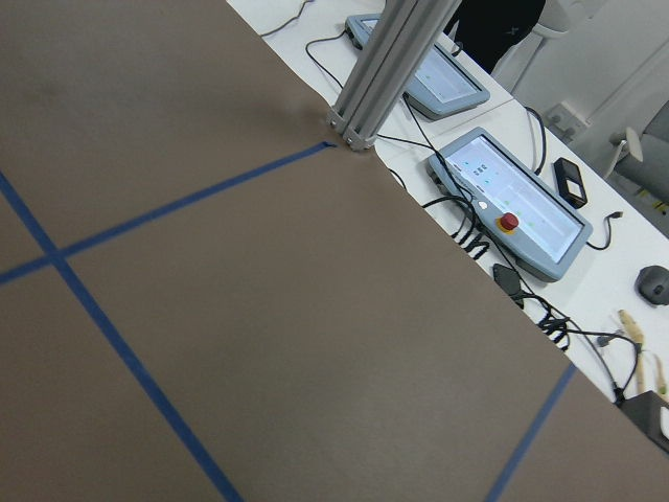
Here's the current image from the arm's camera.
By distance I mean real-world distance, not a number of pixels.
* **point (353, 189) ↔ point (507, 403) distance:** 30 centimeters.
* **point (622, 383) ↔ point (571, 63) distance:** 183 centimeters.
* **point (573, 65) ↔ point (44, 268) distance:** 231 centimeters.
